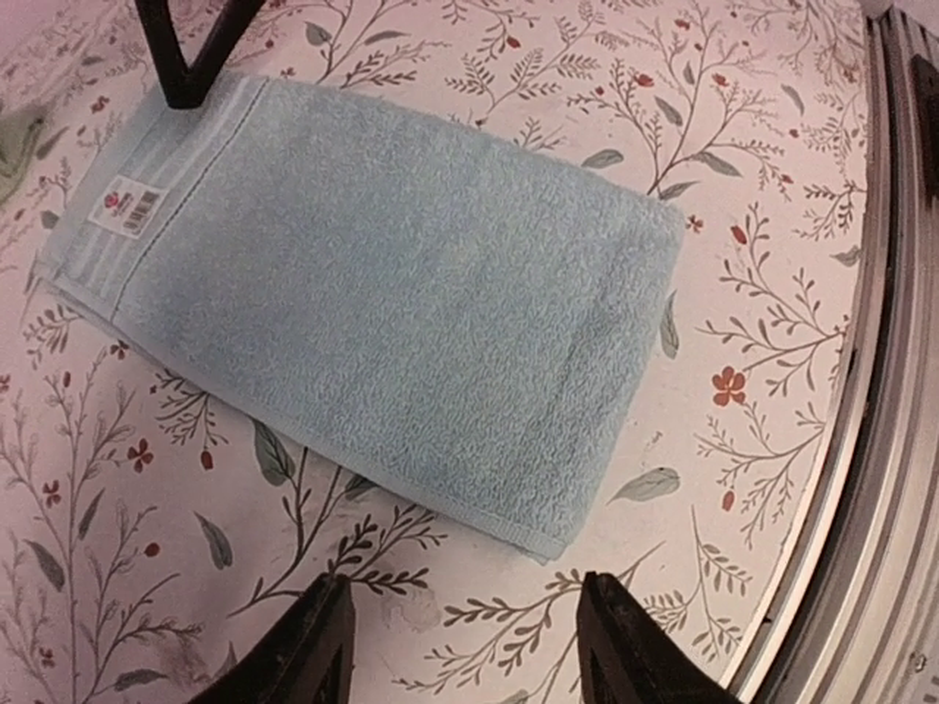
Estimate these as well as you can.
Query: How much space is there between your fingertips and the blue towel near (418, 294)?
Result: 132 millimetres
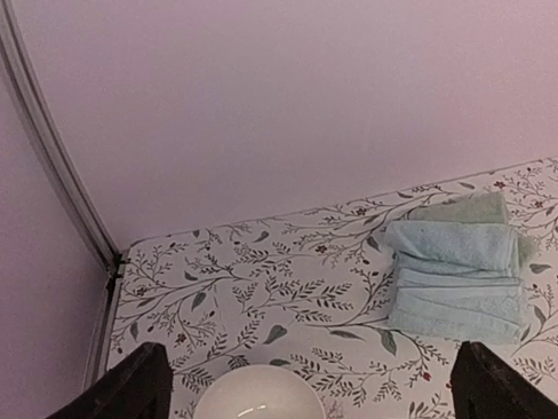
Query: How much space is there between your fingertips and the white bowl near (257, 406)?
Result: 296 millimetres
